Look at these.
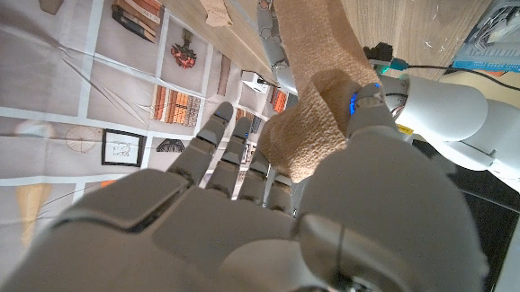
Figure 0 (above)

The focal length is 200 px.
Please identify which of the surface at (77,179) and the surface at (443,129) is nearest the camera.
surface at (443,129)
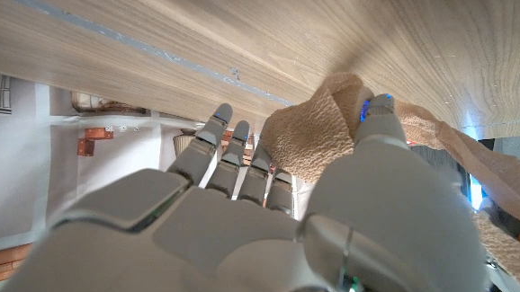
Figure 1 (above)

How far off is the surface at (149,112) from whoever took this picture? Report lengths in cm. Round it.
50
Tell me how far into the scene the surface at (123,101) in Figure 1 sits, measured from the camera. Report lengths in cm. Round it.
45
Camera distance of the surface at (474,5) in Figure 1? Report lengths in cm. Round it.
18
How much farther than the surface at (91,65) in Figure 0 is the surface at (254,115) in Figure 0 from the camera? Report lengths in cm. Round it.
59
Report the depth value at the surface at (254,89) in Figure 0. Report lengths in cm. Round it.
103
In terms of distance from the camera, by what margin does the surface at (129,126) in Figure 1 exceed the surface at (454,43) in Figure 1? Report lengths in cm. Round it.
24
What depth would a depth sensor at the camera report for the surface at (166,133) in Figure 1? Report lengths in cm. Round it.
51
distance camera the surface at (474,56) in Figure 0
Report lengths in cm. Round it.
126
